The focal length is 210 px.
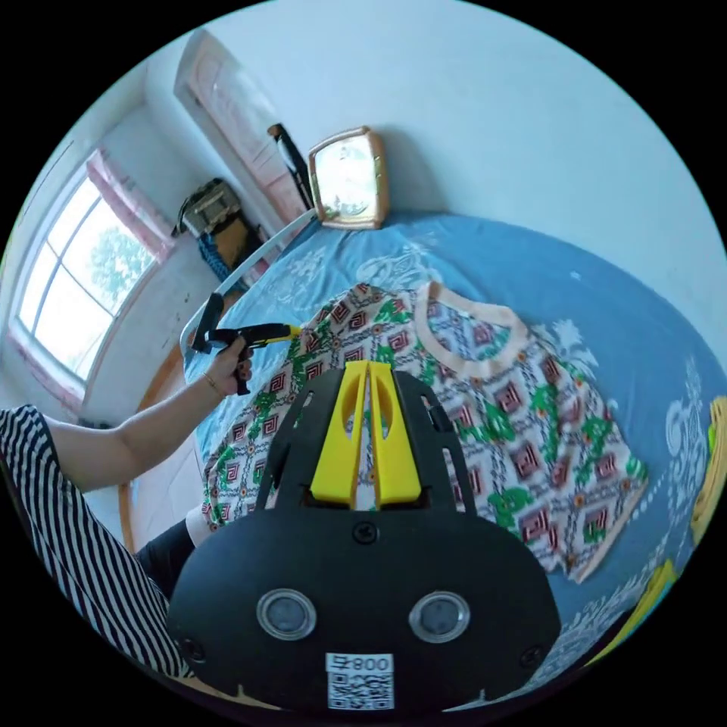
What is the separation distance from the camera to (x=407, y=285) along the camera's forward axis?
1.539 ft

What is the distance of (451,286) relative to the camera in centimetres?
41.5

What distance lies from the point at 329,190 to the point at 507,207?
695 mm

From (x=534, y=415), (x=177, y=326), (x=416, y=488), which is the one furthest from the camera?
(x=177, y=326)

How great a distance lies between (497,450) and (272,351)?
1.782 ft

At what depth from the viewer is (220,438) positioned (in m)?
0.454

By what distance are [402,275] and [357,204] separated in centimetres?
44.1

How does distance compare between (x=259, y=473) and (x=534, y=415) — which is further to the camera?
(x=259, y=473)

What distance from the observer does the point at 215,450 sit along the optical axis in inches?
17.20

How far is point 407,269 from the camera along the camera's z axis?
1.631 ft

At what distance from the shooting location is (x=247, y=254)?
2003 mm

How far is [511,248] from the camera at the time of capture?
0.402 metres

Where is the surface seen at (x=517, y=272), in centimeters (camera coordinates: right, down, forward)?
(34.0, -21.4, 36.5)

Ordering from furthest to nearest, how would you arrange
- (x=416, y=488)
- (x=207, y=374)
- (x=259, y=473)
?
1. (x=259, y=473)
2. (x=207, y=374)
3. (x=416, y=488)

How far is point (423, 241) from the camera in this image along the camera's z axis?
0.528 meters

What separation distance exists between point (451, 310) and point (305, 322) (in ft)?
1.185

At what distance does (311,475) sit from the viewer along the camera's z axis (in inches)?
2.50

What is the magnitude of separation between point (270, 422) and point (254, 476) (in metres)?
0.121

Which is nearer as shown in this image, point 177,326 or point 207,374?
point 207,374

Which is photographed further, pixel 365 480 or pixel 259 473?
pixel 259 473

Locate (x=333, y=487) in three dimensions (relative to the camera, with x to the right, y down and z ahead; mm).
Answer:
(-9, 37, 61)

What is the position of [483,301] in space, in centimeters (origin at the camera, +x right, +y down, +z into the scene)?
(23.7, -13.5, 36.7)

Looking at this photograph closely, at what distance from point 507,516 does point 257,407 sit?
0.512 meters
